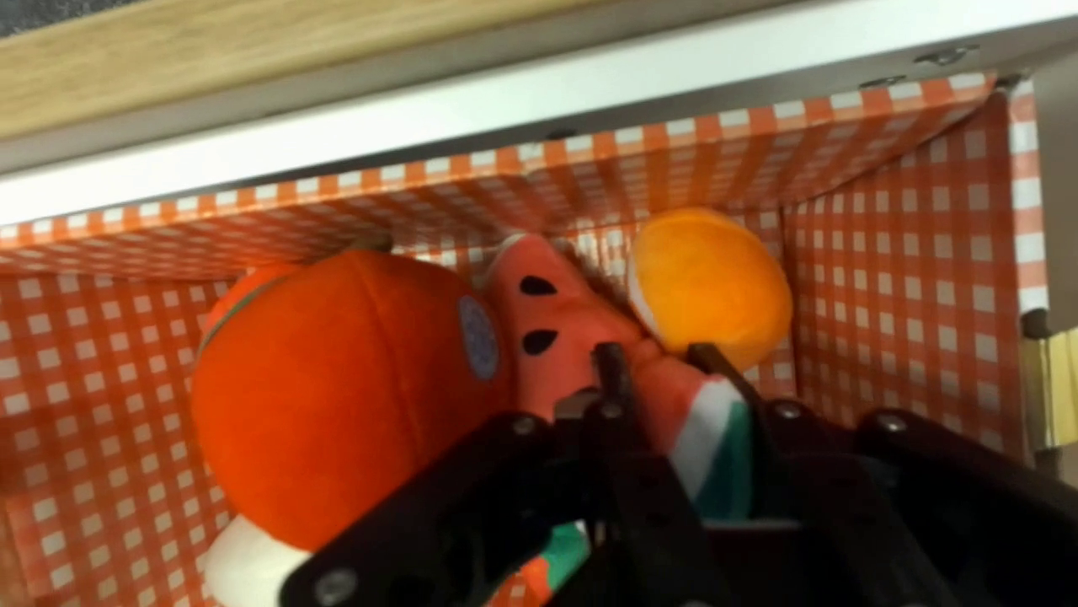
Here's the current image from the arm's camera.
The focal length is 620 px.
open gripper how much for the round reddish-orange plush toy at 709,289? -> approx. 5.2 cm
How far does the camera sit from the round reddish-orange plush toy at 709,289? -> approx. 17.3 cm
